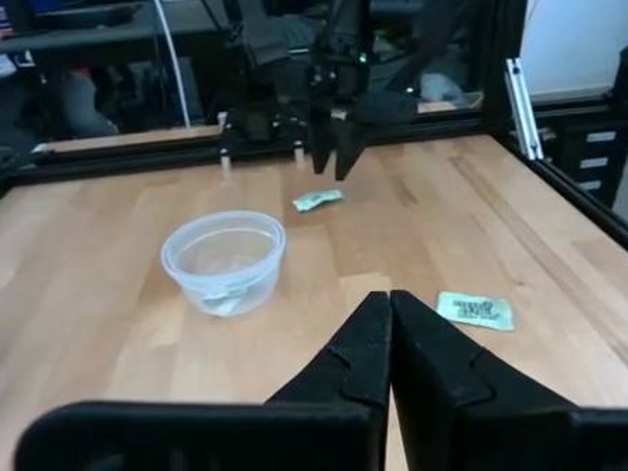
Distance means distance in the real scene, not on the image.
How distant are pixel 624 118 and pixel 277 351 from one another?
0.67m

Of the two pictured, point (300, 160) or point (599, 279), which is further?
point (300, 160)

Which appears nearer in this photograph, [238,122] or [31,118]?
[238,122]

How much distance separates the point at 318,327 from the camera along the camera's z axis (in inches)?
14.97

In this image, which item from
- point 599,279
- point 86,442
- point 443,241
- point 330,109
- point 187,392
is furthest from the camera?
point 330,109

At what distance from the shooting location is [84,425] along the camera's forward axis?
3.7 centimetres

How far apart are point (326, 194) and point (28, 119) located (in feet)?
8.78

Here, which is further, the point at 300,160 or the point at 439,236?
the point at 300,160

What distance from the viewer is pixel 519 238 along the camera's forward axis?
0.46 m

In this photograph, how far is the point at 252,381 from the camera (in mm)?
339

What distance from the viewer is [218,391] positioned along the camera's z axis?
13.18 inches

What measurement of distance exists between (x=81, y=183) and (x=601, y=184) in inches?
32.05

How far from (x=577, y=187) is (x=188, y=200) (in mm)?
479

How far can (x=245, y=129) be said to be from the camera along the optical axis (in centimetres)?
66.6

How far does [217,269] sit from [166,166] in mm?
304

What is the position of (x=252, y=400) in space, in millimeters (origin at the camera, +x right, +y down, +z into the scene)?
(-43, 117, 324)

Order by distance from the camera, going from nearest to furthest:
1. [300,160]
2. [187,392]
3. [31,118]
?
[187,392] < [300,160] < [31,118]

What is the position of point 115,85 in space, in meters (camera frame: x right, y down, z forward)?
(-1.248, -0.944, 2.922)

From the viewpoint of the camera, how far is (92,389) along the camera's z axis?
0.35 meters

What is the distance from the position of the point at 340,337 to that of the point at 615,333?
35.5 centimetres

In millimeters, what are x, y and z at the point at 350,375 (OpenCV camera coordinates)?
(5, 20, 65)

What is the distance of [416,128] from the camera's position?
707 millimetres

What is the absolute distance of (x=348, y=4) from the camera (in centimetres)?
46.2
